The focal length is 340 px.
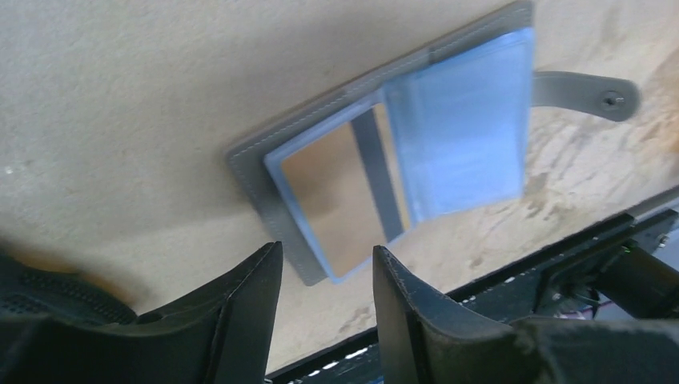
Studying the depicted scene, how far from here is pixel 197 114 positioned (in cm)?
13.2

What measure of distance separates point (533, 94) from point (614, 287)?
0.895 feet

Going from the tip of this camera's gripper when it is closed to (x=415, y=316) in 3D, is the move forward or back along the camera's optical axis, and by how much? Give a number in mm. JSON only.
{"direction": "back", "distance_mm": 73}

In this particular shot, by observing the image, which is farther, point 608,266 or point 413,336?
point 608,266

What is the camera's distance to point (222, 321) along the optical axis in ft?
0.245

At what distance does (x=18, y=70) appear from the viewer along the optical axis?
0.340ft

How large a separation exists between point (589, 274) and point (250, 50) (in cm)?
40.4

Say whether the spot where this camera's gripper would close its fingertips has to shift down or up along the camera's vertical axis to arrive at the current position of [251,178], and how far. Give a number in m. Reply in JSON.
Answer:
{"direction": "up", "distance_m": 0.032}

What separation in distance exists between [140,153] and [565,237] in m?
0.361

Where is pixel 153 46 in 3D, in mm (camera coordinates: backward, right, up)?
(-114, -64, 50)

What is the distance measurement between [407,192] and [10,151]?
166 mm

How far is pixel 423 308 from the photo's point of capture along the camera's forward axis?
0.264 ft

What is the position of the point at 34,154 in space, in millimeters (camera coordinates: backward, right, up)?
(-117, -107, 14)

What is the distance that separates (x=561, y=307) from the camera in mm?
380

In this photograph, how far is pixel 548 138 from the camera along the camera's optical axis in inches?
9.13

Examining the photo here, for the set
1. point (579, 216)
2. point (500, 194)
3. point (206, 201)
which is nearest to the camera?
point (206, 201)

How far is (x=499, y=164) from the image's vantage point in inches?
7.74

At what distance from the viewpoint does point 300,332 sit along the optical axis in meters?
0.238

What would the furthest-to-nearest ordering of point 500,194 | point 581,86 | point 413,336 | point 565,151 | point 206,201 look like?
point 565,151 > point 500,194 > point 581,86 > point 206,201 > point 413,336

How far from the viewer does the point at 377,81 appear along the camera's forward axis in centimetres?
15.5

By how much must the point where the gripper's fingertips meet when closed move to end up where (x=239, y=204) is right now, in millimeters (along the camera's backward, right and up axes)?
(-13, -41, 20)

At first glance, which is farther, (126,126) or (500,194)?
(500,194)

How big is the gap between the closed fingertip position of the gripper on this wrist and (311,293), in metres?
0.081

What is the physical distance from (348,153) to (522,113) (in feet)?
0.324

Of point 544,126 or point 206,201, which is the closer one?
point 206,201

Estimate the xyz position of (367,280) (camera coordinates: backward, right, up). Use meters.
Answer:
(-0.236, 0.015, -0.058)

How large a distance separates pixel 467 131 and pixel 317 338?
17.6cm
